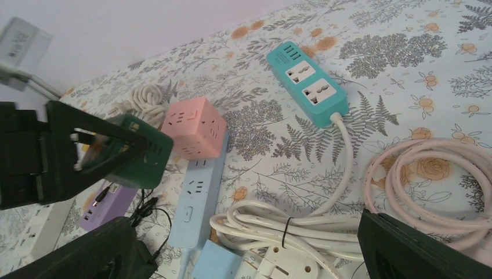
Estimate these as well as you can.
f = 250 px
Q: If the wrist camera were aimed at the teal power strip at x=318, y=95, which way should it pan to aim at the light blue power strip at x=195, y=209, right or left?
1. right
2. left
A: 2. left
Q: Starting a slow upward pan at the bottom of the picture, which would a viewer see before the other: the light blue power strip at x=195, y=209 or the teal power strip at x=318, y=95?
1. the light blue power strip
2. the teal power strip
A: 1. the light blue power strip
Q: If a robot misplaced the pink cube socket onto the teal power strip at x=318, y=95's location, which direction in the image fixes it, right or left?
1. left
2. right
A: 1. left
